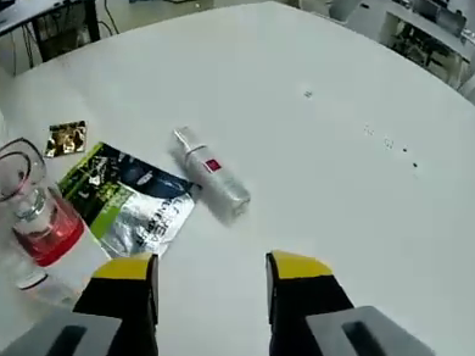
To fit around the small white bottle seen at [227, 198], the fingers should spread 3 cm.
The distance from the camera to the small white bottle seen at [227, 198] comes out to 25 cm.
